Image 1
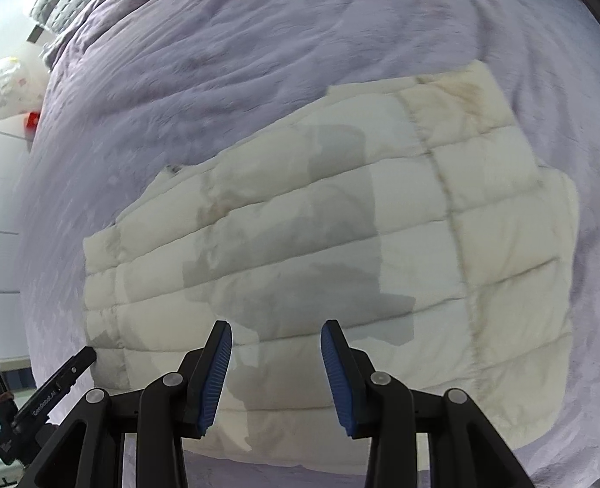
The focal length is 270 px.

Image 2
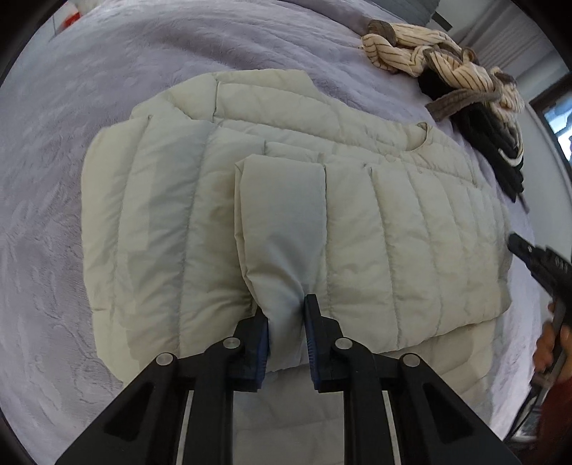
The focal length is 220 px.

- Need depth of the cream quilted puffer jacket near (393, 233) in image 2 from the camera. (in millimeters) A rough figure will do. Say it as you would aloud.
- one hundred thirty-eight millimetres
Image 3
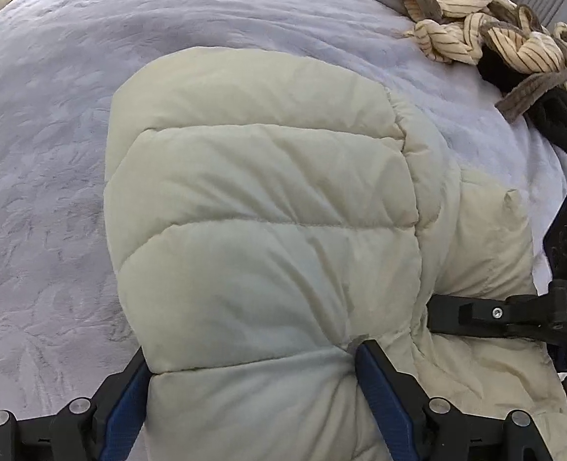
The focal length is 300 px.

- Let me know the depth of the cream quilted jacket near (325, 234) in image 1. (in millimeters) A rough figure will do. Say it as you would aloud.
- one hundred seventy-five millimetres
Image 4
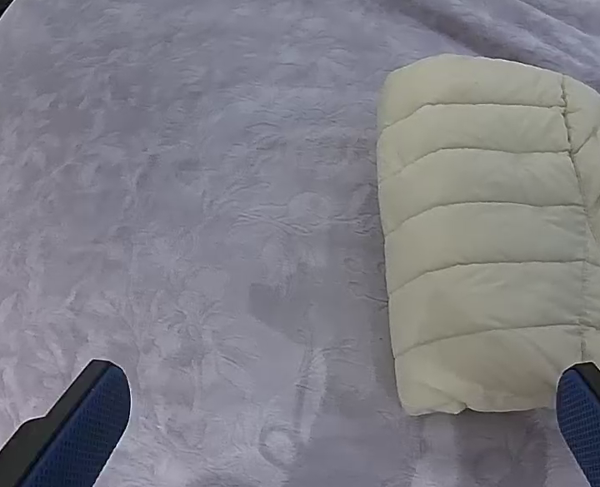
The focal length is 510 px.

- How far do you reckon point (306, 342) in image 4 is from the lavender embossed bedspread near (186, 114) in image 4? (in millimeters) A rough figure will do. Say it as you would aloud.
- two hundred seventy-three millimetres
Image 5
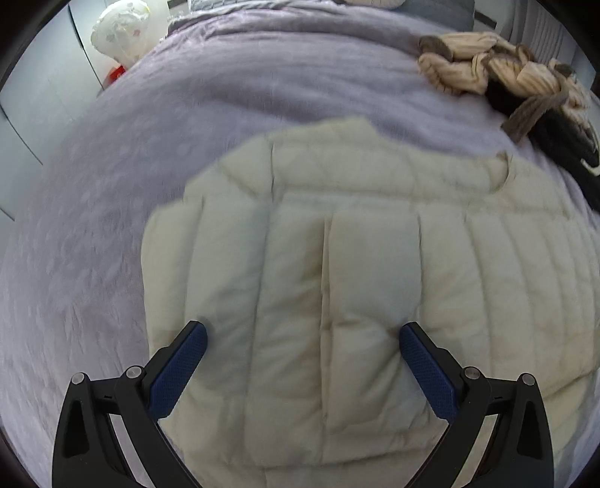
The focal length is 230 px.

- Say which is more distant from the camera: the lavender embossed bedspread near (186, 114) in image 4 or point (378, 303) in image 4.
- the lavender embossed bedspread near (186, 114) in image 4
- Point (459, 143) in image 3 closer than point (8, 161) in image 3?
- no
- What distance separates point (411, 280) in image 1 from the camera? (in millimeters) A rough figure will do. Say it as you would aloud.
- one hundred fifty-six millimetres
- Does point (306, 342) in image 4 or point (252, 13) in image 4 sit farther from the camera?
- point (252, 13) in image 4
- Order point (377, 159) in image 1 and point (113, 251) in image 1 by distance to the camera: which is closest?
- point (377, 159) in image 1
